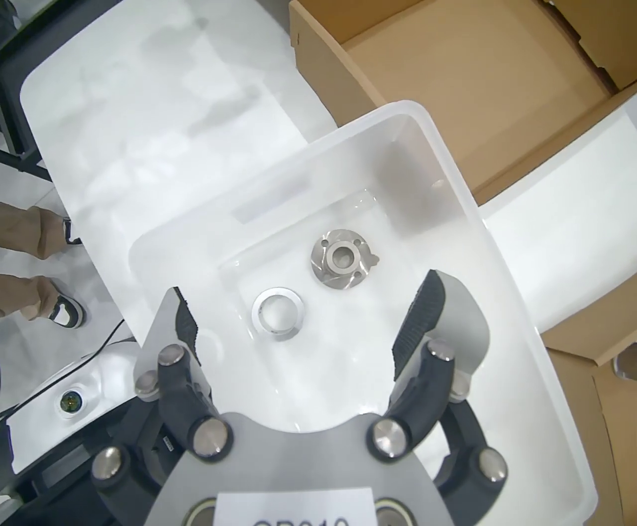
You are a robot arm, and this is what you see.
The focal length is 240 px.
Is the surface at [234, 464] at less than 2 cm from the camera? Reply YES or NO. NO
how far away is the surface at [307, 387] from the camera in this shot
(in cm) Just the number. 22.8
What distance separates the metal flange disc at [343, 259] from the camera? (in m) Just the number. 0.217
